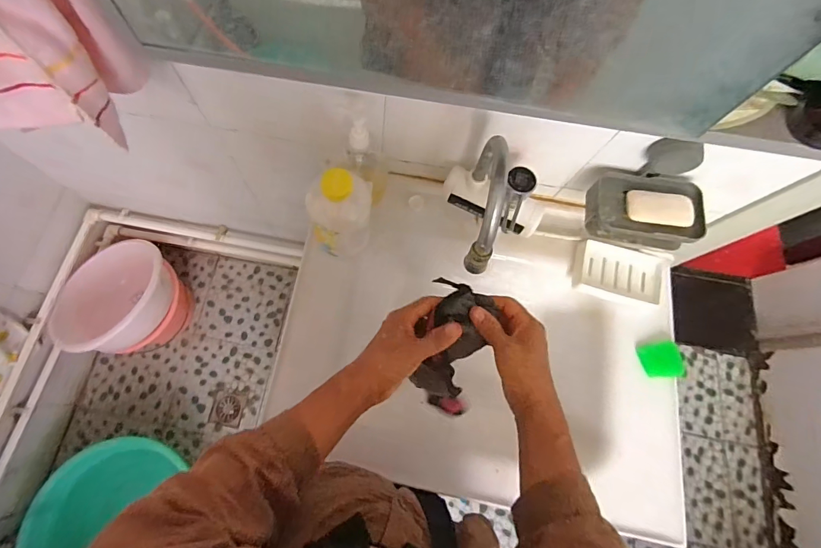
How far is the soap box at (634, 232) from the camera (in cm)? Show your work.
Edges: (584, 208), (705, 219)
Real size ≈ 17.1 cm
Apparent size = √((705 - 584)² + (219 - 208)²) = 121 px
Focal length ≈ 410 px
Depth = focal length × real size / apparent size = 410 × 17.1 / 121 = 57.9 cm
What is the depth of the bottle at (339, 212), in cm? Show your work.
Edges: (338, 167), (338, 255)
Real size ≈ 12.8 cm
Apparent size = 255 - 167 = 88 px
Depth = focal length × real size / apparent size = 410 × 12.8 / 88 = 59.6 cm
